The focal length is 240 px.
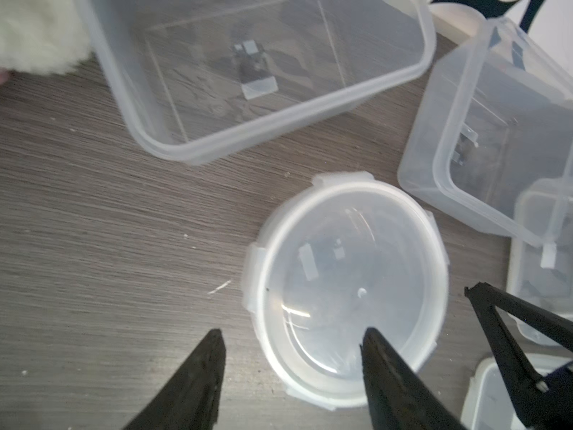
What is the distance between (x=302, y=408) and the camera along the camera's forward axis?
261 mm

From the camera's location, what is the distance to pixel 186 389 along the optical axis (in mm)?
66

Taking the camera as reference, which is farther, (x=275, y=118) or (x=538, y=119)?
(x=538, y=119)

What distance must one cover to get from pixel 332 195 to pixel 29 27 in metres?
0.198

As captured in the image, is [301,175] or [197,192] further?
[301,175]

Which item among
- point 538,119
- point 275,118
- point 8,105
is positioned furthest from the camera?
point 538,119

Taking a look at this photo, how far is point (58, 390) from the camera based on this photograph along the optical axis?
202 mm

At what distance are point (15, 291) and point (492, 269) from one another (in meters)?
0.513

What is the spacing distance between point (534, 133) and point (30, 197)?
1.827ft

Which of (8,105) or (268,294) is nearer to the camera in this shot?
(268,294)

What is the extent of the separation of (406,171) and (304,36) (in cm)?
17.2

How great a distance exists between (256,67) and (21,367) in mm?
309

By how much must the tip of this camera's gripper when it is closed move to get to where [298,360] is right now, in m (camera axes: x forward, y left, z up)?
(0.066, -0.008, -0.043)

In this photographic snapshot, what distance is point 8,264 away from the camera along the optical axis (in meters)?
0.189

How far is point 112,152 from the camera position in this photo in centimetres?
20.3

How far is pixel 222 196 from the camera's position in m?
0.230

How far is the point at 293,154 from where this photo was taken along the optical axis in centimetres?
24.6

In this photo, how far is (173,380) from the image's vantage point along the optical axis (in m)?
0.070

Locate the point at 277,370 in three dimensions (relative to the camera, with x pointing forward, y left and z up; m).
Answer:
(0.155, 0.006, -0.092)

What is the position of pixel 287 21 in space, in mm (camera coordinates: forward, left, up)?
(237, -1, 183)

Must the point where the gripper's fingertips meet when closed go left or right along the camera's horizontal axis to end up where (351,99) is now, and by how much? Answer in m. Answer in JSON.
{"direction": "right", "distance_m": 0.042}

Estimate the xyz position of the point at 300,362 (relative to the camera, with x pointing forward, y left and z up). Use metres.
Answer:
(0.163, -0.010, -0.092)

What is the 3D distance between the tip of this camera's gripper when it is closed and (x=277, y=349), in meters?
0.068

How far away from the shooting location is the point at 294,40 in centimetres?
24.0

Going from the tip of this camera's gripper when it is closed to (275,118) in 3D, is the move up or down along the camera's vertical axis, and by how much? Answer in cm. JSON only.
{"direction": "up", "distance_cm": 10.0}

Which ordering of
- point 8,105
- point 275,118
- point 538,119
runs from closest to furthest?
point 275,118 < point 8,105 < point 538,119

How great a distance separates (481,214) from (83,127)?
0.366m
